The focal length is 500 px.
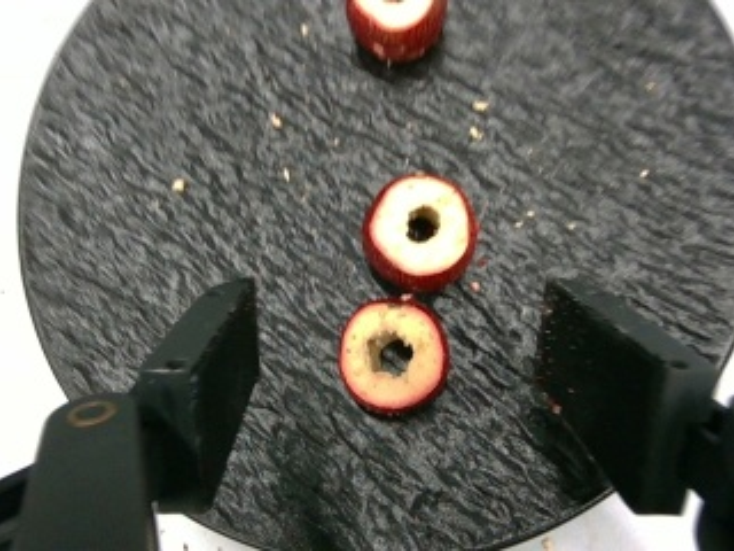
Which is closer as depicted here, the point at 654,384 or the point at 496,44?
the point at 654,384

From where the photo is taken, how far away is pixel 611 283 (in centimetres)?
13.5

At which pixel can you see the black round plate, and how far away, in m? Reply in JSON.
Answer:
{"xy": [157, 148], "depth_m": 0.157}

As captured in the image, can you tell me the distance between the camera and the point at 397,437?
134 millimetres

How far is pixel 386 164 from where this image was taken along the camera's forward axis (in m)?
0.153

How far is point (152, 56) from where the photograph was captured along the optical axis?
15.8 cm

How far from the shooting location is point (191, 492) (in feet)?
0.228

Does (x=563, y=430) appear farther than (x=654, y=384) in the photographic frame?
Yes

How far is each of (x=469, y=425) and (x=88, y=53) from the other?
0.161 metres

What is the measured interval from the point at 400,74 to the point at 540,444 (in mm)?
114

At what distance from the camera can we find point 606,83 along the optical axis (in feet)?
0.472

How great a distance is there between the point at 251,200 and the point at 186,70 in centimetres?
4.9

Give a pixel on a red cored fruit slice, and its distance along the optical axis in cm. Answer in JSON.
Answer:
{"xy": [395, 354], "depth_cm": 13.7}

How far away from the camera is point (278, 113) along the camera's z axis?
158mm

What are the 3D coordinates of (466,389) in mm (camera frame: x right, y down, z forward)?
(27, 31, 136)

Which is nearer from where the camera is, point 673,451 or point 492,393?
point 673,451

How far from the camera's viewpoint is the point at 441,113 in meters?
0.153

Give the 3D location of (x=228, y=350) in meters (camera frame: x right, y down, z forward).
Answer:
(-0.023, 0.012, 0.082)

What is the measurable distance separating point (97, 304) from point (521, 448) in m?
0.126
